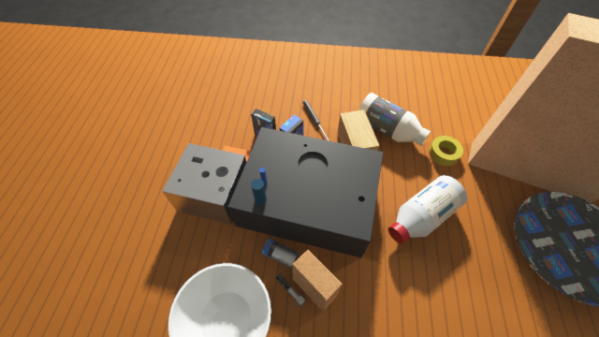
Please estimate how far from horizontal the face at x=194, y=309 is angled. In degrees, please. about 43°
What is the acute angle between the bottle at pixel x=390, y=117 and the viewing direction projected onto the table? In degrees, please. about 52°
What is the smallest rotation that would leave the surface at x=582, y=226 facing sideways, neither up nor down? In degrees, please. about 90°
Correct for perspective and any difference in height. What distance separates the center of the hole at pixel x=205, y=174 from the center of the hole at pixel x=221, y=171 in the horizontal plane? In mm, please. about 25 mm
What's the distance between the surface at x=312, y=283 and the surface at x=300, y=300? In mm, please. about 62 mm
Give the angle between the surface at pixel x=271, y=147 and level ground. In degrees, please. about 0°
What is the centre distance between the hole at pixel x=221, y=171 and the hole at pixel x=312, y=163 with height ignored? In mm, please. about 139 mm
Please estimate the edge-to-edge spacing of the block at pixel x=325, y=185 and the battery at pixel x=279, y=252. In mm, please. about 10 mm
